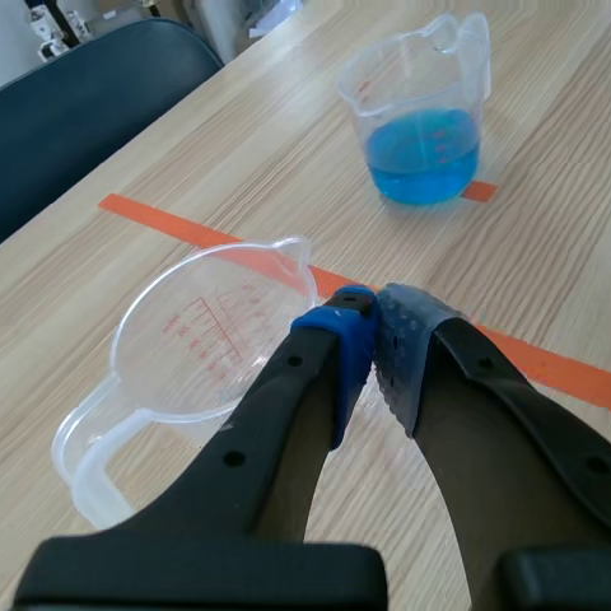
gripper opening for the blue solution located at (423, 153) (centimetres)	7.3
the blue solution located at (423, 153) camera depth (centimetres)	30.7
